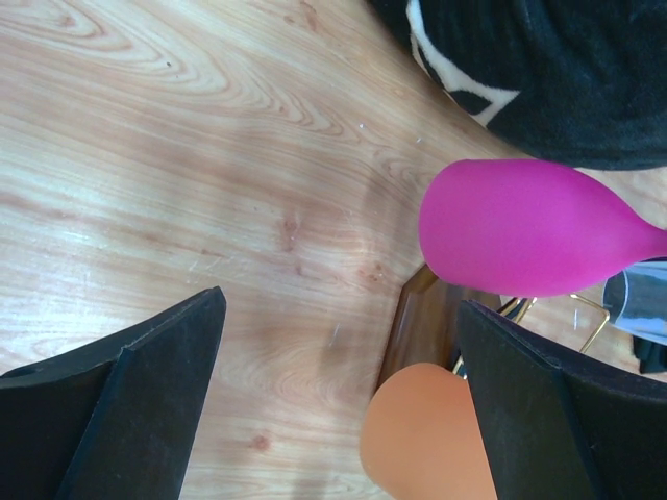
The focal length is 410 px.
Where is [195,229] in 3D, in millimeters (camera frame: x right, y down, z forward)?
(-105, -18, 296)

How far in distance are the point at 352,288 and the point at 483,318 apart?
0.239 m

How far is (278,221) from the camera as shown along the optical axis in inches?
12.83

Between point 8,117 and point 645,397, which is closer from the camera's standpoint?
point 645,397

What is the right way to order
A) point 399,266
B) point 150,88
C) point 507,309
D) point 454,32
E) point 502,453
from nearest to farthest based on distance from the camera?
point 502,453 → point 150,88 → point 454,32 → point 507,309 → point 399,266

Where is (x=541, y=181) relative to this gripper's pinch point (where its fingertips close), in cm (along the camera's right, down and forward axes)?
(9.4, -5.2, 3.7)

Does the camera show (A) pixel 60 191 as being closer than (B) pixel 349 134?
Yes

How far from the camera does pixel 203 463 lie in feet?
0.989

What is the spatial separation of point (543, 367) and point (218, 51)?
0.308 meters

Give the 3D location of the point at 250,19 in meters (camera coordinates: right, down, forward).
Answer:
(-0.069, -0.181, 0.311)

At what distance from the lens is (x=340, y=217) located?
352 millimetres

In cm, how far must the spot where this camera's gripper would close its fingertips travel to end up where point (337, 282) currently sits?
20.3

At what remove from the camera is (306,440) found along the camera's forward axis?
341 millimetres

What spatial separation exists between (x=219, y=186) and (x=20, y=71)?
0.442ft

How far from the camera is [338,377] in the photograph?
35.4cm

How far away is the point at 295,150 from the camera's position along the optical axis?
33.1cm

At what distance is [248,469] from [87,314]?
0.555ft

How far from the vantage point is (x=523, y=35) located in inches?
10.54

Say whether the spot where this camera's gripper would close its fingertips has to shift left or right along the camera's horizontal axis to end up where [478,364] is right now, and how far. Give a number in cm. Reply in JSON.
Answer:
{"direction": "right", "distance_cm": 4.4}

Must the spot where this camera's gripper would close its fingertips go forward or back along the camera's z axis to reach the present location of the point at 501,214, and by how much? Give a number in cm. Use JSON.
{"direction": "forward", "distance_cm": 4.3}

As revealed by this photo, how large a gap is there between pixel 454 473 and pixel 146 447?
0.155 meters

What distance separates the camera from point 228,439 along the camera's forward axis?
1.017ft

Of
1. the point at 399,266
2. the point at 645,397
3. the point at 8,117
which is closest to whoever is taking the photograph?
the point at 645,397

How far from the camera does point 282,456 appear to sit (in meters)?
0.332

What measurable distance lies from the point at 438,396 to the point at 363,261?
158mm

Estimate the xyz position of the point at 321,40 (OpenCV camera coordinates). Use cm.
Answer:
(-1.6, -18.0, 34.0)
